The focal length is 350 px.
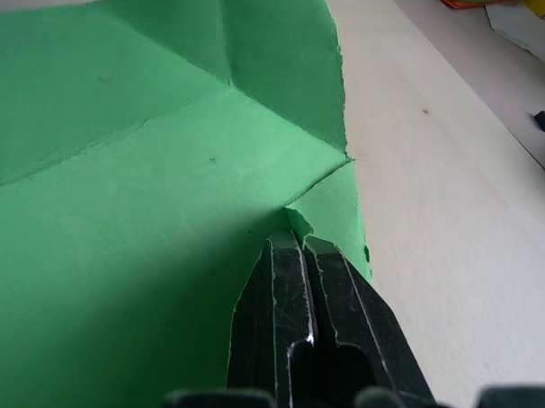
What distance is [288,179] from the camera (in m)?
0.12

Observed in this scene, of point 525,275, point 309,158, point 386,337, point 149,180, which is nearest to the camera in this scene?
point 386,337

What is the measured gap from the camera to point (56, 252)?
0.289 feet

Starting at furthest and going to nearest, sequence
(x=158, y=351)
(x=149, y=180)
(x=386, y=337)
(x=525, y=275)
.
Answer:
(x=525, y=275) → (x=149, y=180) → (x=158, y=351) → (x=386, y=337)

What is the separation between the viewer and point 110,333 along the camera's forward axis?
0.08m

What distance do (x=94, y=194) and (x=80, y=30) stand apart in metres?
0.07

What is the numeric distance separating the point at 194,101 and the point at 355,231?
0.239 ft

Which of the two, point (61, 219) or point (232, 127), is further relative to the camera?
point (232, 127)

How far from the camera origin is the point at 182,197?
10.6 centimetres

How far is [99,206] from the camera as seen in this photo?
97mm

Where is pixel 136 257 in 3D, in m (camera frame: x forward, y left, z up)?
(0.093, 0.036, -0.014)

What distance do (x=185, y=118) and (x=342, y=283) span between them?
0.265 ft

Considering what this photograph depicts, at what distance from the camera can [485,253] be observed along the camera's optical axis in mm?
147

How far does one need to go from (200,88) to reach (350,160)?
63 mm

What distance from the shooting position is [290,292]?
2.66 inches

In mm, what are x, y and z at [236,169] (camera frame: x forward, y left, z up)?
(117, 12, 11)

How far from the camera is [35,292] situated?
3.25 inches

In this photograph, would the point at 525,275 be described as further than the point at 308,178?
Yes

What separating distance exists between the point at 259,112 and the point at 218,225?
5.0 centimetres

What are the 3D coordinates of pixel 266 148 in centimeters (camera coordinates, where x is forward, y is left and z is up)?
(12.4, 0.2, 2.0)

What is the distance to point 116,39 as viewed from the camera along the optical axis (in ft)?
0.42

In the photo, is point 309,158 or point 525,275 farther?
point 525,275

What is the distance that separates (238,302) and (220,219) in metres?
0.04
